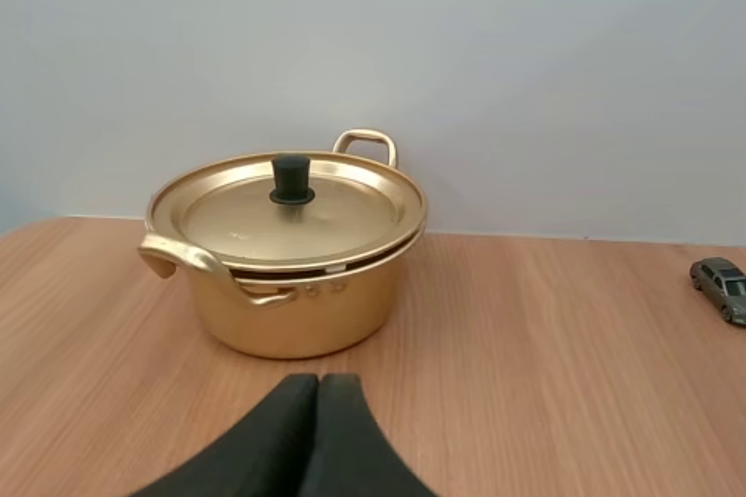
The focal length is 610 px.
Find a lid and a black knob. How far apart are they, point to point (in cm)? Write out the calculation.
Lid: at (306, 209), depth ≈ 36.5 cm
Black knob: at (292, 169), depth ≈ 36.2 cm
Difference across the image ≈ 2.5 cm
Depth difference = 36.5 − 36.2 = 0.3 cm
Distance = √(difference across the image² + depth difference²) = √(2.5² + 0.3²) = 2.5 cm
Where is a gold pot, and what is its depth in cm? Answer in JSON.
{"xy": [292, 243], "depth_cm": 33.2}
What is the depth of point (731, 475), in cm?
28.6
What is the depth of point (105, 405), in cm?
32.3
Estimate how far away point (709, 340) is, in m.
0.38
